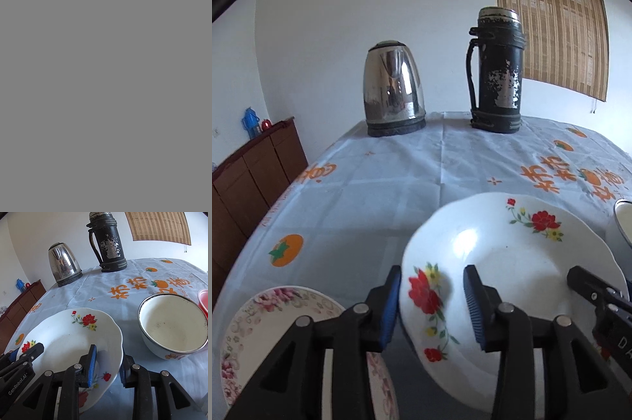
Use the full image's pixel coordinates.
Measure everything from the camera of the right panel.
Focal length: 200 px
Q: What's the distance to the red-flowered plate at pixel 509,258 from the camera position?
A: about 6.1 inches
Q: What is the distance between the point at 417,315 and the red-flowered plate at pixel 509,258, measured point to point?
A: about 4.0 inches
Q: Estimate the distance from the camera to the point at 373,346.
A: about 2.4 inches
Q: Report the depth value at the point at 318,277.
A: about 6.7 inches
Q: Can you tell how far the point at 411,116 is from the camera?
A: about 17.8 inches
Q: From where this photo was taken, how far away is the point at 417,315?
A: about 3.7 inches
